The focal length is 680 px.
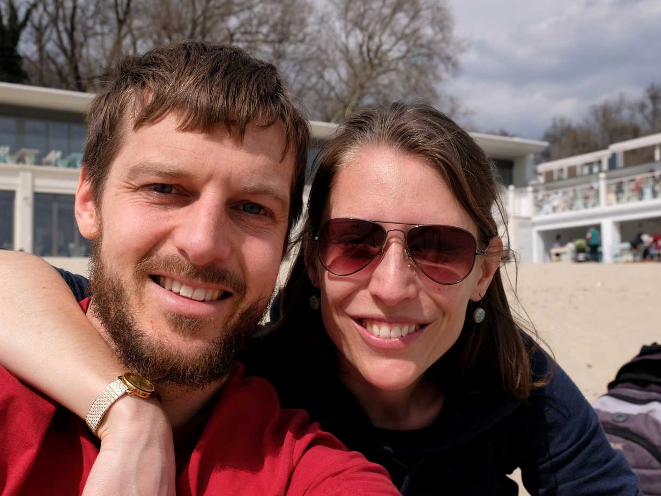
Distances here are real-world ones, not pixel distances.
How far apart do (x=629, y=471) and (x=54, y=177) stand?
1100 inches

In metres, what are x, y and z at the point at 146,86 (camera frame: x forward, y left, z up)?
(1.96, 0.54, 0.48)

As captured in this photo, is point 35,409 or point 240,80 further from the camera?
point 240,80

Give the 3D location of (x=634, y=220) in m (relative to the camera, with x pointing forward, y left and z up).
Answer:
(34.28, -14.86, 1.35)

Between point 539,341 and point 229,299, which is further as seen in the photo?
point 539,341

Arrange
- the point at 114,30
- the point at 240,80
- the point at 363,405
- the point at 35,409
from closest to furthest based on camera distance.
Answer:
the point at 35,409, the point at 240,80, the point at 363,405, the point at 114,30

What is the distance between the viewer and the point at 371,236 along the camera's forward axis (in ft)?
7.18

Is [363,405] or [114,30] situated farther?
[114,30]

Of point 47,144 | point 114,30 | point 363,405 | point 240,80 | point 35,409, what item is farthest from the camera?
point 114,30

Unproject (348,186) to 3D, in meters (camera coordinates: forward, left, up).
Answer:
(2.31, -0.06, 0.21)

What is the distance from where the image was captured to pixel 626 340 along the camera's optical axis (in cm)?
993

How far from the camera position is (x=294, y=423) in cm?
194

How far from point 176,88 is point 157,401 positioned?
2.87 feet

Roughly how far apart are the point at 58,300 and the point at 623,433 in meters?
2.80

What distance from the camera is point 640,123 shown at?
5964 centimetres

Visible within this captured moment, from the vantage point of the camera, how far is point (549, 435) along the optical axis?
7.60 ft

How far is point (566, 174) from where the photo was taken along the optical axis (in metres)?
51.0

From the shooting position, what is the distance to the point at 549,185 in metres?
39.2

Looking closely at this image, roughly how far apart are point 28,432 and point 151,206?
660 millimetres

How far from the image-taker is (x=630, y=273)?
16949 mm

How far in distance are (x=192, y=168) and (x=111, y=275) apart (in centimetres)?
37

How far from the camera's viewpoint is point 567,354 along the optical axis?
9.04 meters

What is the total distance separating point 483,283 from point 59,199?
27.6 meters
